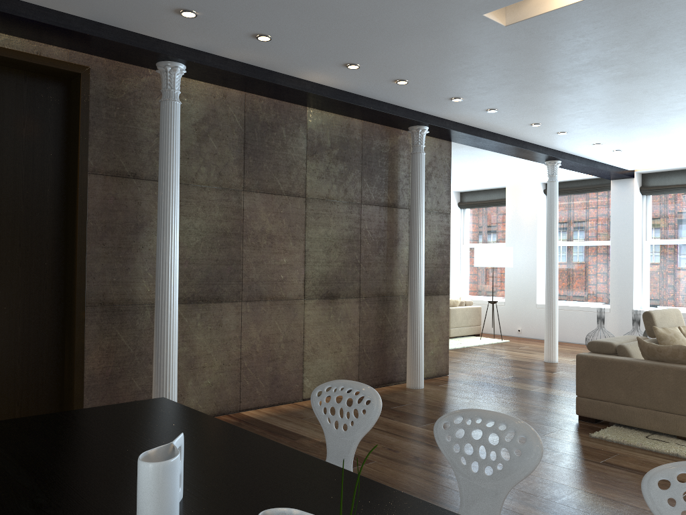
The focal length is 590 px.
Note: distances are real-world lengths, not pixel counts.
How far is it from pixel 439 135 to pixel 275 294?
289 centimetres

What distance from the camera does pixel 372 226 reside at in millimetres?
6484

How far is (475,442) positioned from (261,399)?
3.77m

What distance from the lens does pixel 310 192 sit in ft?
19.4

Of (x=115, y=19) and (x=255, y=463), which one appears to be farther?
(x=115, y=19)

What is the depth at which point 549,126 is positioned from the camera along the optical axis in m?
6.92

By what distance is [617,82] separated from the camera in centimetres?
527

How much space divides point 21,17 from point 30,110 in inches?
31.9

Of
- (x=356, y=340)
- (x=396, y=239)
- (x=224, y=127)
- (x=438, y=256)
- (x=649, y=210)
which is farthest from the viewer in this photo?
(x=649, y=210)

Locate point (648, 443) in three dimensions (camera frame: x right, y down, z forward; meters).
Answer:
(2.33, 1.42, 4.53)

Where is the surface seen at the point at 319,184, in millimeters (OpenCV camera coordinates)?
(-233, -740, 5993)

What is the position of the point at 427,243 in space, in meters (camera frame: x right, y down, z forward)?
(1.01, -0.16, 7.11)

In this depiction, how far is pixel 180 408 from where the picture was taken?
248 centimetres

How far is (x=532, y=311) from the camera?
1138 cm

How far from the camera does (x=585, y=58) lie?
15.3 feet

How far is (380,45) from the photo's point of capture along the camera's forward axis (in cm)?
447

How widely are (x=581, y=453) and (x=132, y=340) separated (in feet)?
11.5

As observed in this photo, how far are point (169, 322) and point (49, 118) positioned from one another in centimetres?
180

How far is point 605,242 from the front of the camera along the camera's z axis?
10.7 metres

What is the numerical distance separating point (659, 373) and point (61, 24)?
201 inches

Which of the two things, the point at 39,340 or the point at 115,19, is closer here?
the point at 115,19

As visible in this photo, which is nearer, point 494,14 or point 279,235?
point 494,14

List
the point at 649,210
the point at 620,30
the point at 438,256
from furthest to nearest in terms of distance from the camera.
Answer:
the point at 649,210 > the point at 438,256 > the point at 620,30
